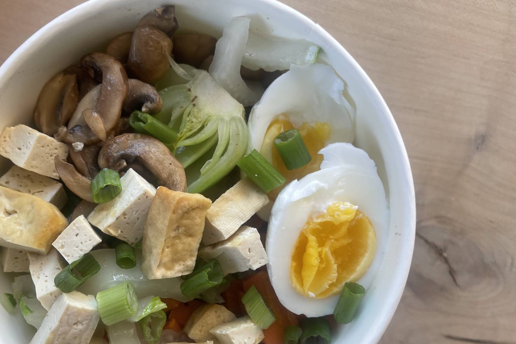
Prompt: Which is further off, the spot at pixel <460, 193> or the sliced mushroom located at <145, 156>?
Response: The spot at pixel <460, 193>.

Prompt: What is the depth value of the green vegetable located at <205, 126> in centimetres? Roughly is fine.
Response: Approx. 19 centimetres.

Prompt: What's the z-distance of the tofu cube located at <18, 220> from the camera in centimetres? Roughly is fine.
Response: Approx. 18 centimetres.

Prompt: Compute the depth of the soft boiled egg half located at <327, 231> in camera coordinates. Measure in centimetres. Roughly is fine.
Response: Approx. 18 centimetres.

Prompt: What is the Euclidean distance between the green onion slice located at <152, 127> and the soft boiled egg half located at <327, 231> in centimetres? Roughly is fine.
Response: Approx. 6 centimetres.

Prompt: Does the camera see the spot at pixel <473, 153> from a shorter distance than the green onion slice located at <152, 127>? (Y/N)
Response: N.

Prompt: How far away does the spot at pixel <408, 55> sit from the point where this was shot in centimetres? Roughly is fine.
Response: Approx. 21 centimetres.

